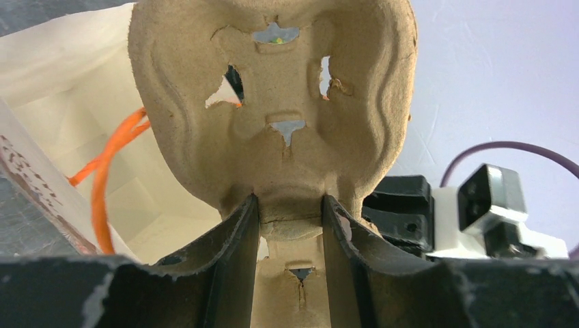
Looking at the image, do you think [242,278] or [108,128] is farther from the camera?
[108,128]

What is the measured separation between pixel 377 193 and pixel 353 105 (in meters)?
0.138

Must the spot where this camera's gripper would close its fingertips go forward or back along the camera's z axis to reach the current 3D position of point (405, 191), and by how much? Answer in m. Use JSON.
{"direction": "forward", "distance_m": 0.092}

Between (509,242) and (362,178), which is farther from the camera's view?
(509,242)

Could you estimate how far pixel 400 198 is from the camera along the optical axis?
0.242m

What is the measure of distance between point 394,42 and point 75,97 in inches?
16.34

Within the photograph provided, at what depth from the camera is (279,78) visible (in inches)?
5.68

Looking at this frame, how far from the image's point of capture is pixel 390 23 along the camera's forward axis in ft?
0.333

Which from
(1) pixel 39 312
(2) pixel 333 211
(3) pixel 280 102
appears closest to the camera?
(1) pixel 39 312

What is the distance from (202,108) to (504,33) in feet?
2.096

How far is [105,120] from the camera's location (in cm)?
39.7

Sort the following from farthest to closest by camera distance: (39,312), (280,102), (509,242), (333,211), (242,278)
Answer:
(509,242) → (280,102) → (333,211) → (242,278) → (39,312)

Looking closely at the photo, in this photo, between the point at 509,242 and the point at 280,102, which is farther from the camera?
the point at 509,242

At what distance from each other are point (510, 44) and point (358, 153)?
1.952ft

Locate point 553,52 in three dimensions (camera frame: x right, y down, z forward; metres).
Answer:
(0.452, -0.197, 0.510)

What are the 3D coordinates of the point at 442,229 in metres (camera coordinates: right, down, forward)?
(0.115, 0.050, 0.228)

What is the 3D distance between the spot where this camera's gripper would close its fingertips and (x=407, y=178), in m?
0.138

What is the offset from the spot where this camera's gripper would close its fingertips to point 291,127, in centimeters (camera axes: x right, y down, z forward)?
(0.1, -3.8, 0.3)

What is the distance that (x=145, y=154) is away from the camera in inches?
17.09

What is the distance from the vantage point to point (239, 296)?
0.085 meters

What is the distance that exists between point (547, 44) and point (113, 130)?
0.720 meters

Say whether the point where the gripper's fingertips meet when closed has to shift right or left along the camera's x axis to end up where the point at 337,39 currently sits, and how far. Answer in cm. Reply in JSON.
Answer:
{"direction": "right", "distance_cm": 2.1}

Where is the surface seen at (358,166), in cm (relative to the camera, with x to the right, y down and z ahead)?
(3.0, 0.1, 13.6)

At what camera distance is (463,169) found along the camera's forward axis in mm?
655

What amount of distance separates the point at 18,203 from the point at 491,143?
0.767m

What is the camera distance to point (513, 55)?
54.4 centimetres

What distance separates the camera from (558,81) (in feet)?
1.694
